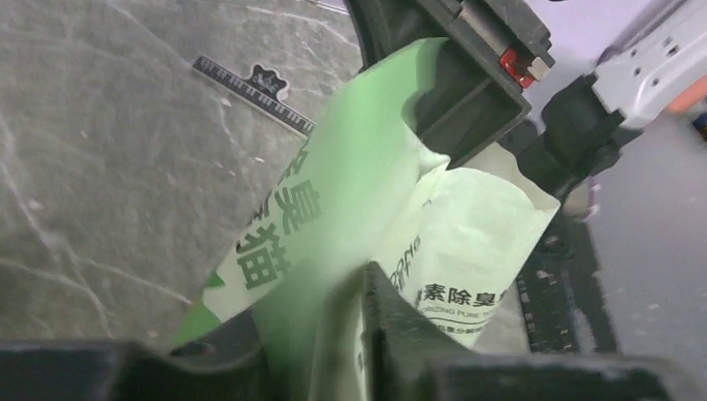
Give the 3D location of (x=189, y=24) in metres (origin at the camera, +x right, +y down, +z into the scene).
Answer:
(-0.182, -0.195, 0.503)

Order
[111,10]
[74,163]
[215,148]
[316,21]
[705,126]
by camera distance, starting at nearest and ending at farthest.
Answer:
[74,163] < [215,148] < [111,10] < [316,21] < [705,126]

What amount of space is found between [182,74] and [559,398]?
1.622 feet

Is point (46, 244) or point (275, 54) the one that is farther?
point (275, 54)

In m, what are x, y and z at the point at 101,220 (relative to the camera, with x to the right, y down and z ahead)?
(-0.206, 0.017, 0.365)

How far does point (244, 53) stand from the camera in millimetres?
509

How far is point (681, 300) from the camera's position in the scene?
0.55m

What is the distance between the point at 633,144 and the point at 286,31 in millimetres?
545

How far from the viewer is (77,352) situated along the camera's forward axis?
0.03 m

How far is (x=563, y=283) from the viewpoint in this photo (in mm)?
493

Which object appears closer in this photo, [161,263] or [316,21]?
[161,263]

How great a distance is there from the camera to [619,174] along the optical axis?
633mm

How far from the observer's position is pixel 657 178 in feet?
2.17

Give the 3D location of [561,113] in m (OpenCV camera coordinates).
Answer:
(0.216, -0.090, 0.460)

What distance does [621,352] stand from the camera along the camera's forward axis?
0.47 metres

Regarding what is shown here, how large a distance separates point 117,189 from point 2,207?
8.0 centimetres

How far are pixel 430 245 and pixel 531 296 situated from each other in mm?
353

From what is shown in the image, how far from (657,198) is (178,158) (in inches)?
25.32

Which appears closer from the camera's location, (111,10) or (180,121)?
(180,121)

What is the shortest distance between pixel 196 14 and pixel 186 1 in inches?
0.92

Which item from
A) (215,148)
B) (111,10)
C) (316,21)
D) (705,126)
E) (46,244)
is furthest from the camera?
(705,126)

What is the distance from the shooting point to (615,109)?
43.0cm

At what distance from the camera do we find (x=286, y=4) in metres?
0.58
